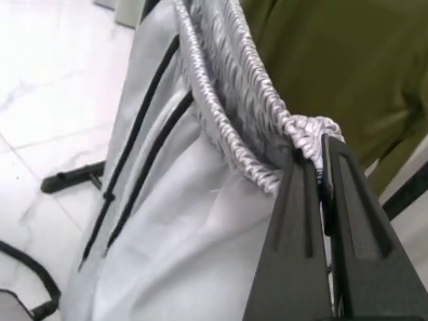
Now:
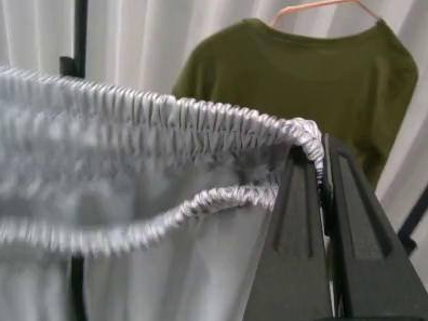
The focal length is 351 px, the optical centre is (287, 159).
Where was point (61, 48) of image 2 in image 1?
out of view
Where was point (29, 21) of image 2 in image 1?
out of view
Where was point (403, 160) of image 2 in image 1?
out of view
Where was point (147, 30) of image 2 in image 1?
out of view
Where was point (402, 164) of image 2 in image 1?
out of view
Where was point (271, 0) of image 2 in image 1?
out of view
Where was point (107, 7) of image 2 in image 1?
out of view
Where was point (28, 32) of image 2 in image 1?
out of view
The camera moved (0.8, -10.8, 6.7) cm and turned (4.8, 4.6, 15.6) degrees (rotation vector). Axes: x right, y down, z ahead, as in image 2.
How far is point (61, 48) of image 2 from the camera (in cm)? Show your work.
Match in image 1: out of view, so can't triangulate
Depth by eye ≈ 146.0 cm
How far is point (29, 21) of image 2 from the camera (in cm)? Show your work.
Match in image 1: out of view, so can't triangulate
Depth by eye ≈ 145.8 cm
